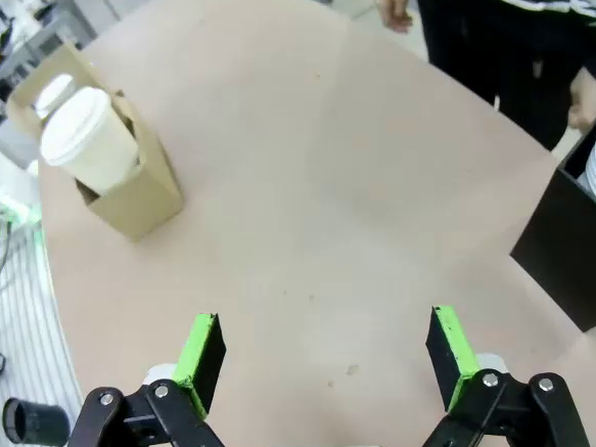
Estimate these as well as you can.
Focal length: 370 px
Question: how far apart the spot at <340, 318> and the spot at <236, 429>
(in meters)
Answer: roughly 0.144 metres

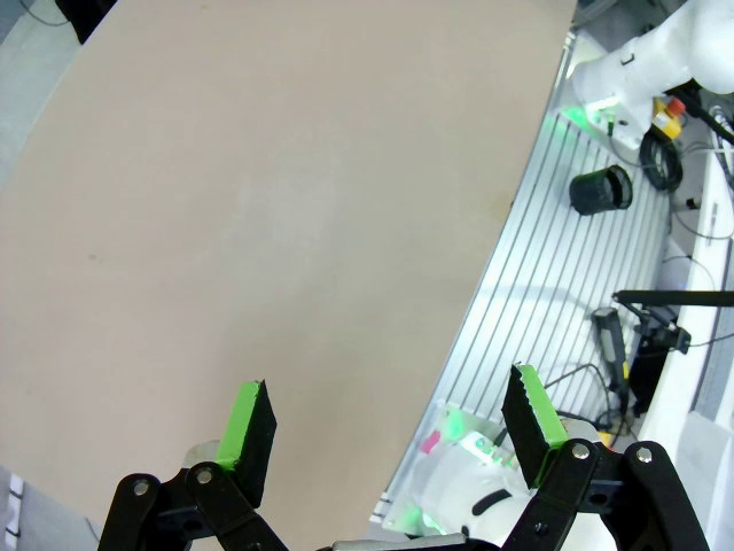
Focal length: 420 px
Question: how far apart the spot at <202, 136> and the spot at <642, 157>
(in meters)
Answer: roughly 0.895 metres

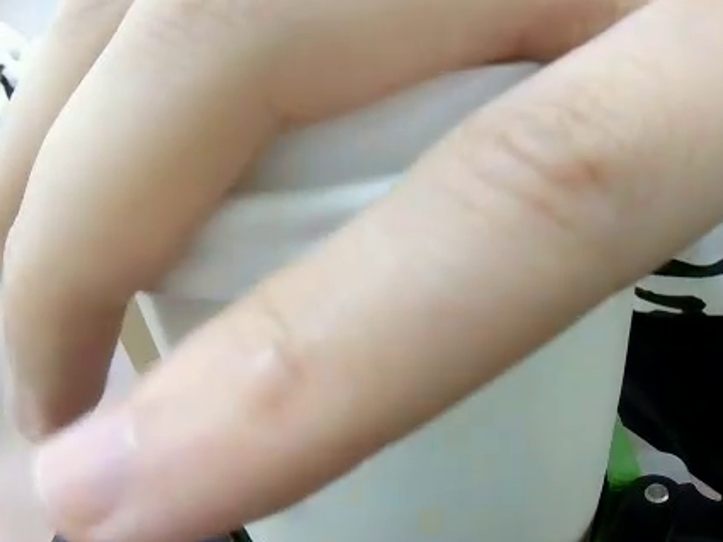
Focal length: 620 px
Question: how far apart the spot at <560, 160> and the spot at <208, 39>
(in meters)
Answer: roughly 0.036 metres

